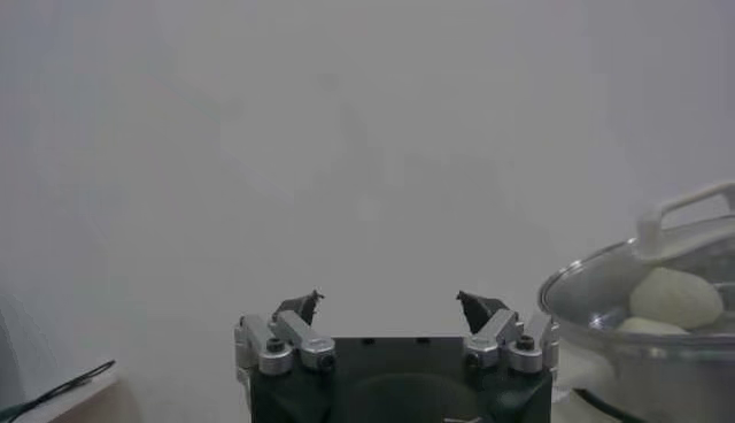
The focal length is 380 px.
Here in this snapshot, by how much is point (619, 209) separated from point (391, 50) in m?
0.46

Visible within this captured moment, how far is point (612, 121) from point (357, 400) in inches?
26.28

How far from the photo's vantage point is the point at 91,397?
618mm

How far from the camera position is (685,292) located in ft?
1.19

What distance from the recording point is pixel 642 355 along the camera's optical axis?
0.25m

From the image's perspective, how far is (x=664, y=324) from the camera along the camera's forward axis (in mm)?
350

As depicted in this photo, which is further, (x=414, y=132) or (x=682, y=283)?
(x=414, y=132)

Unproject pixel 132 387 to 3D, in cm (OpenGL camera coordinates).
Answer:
(-41.7, -30.7, -65.8)

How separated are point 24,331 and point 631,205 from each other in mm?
1066

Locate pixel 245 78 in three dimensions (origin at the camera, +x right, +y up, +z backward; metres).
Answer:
(-0.206, 0.223, -0.625)

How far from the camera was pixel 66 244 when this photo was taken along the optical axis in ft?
2.13

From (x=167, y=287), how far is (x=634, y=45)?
87.9 centimetres

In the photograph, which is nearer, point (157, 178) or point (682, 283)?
point (682, 283)

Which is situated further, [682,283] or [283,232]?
[283,232]

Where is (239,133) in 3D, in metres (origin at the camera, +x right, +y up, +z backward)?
(-0.217, 0.132, -0.630)

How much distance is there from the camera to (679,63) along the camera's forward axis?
61.0 cm

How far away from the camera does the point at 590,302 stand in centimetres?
41.8

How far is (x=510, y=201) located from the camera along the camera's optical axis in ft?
2.06

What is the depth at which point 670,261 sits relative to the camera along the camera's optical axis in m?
0.42

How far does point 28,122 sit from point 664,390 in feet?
2.98

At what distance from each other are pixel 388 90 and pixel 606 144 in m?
0.37
